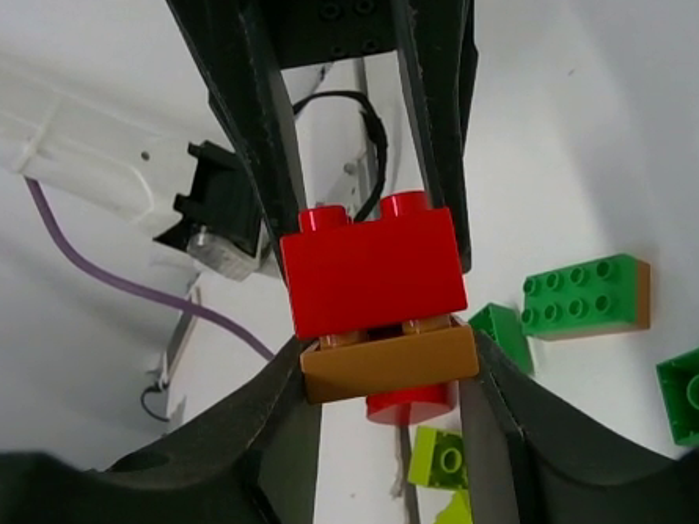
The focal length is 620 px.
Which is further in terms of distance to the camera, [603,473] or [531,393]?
[531,393]

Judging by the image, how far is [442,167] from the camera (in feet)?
0.452

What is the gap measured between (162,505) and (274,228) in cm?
10.0

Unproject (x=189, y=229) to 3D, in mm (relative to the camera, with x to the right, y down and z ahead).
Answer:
(-118, -24, 471)

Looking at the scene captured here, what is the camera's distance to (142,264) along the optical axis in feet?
3.581

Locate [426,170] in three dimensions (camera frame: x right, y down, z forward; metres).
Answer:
(0.018, -0.021, 0.141)

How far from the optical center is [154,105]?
85.6 centimetres

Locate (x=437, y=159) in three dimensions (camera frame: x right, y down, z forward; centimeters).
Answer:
(2.0, -2.3, 13.7)

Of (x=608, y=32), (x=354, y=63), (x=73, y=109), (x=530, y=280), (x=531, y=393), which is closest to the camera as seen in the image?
(x=531, y=393)

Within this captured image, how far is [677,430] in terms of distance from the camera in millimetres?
219

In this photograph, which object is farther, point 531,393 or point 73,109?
point 73,109

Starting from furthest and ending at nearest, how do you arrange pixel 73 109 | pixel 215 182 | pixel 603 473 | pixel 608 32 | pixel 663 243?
pixel 215 182, pixel 73 109, pixel 608 32, pixel 663 243, pixel 603 473

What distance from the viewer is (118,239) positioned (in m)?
1.051

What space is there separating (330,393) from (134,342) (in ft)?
4.173

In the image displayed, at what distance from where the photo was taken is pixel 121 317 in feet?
4.072

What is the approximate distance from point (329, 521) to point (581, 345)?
25.3 centimetres

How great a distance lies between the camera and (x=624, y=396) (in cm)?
26.8

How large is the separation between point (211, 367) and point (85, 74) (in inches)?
16.26

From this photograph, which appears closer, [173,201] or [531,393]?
[531,393]

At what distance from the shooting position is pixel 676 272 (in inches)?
10.29

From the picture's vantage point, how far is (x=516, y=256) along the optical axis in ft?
1.185

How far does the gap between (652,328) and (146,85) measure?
74.2 cm

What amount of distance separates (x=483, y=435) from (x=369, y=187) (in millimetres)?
446
